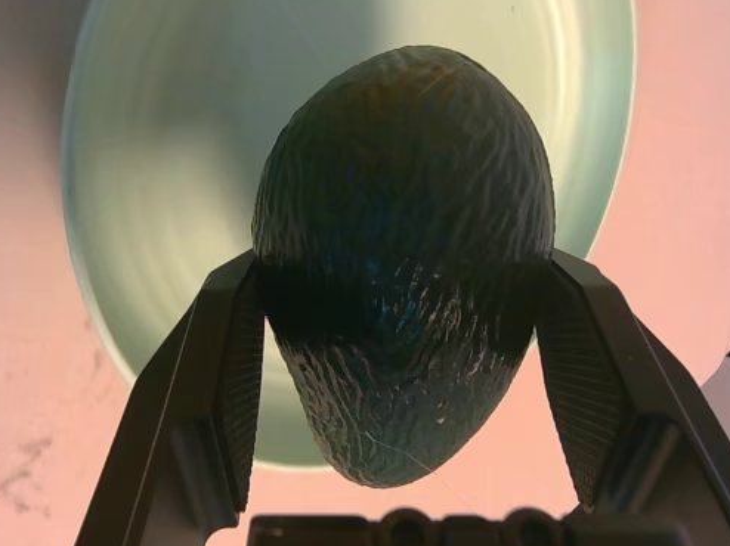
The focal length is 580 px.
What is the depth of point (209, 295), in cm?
10.1
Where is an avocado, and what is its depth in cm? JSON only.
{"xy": [404, 229], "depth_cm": 9.0}
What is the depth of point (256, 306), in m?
0.11
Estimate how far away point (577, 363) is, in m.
0.10
